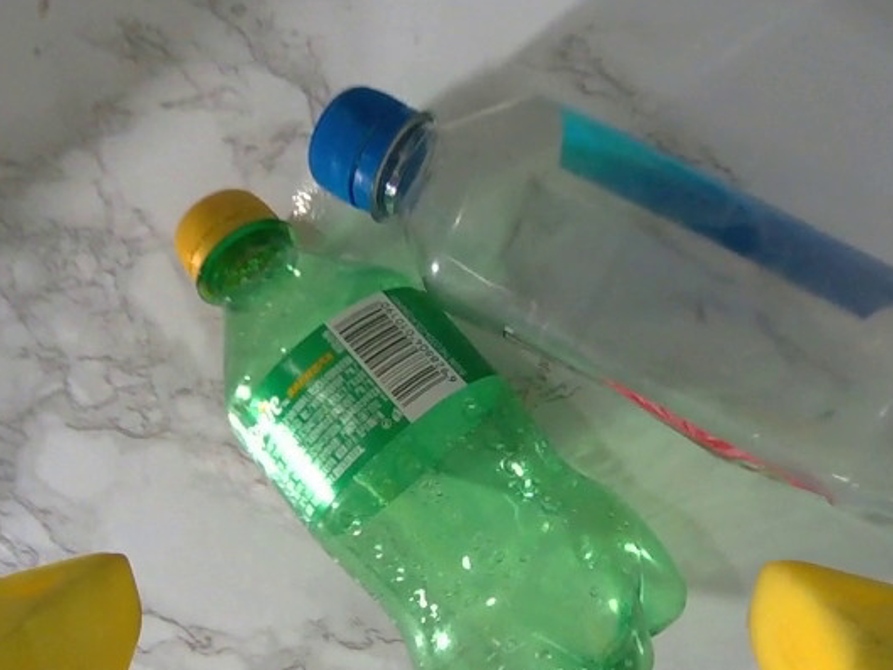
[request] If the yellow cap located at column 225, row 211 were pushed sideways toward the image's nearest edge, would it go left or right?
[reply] Left
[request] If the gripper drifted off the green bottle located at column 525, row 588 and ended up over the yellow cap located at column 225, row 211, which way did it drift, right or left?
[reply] Left
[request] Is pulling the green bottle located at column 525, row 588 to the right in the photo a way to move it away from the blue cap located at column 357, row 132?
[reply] Yes
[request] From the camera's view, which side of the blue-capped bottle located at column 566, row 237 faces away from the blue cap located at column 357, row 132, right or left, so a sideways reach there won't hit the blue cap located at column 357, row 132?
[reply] Right
